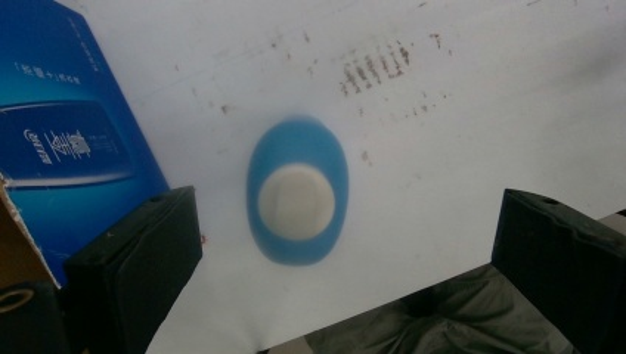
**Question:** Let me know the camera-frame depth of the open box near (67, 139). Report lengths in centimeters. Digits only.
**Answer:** 21.0

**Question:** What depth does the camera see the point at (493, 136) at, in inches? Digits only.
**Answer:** 12.7

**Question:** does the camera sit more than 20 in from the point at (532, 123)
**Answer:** no

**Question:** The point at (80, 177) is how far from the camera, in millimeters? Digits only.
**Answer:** 210

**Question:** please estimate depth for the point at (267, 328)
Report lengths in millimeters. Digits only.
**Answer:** 355

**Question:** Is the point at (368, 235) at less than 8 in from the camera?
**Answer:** no

